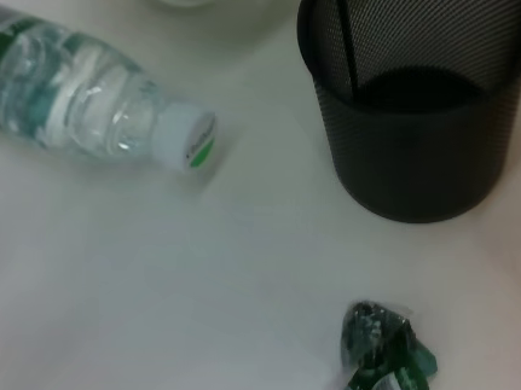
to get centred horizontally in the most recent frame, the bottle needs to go right.
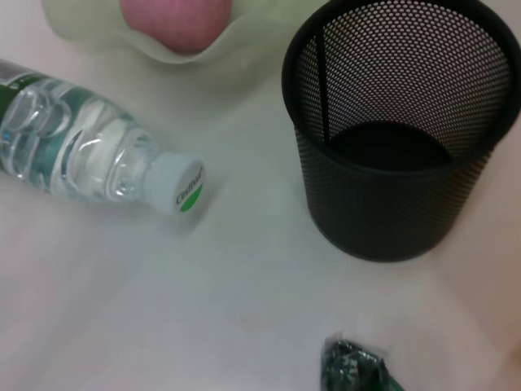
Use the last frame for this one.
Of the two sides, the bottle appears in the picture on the left.
